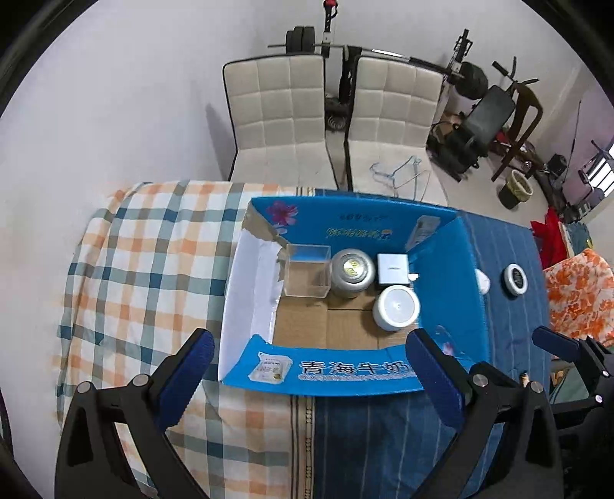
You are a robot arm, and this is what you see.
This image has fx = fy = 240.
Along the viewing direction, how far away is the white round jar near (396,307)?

13.4 inches

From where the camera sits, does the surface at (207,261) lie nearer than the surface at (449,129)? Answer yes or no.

yes

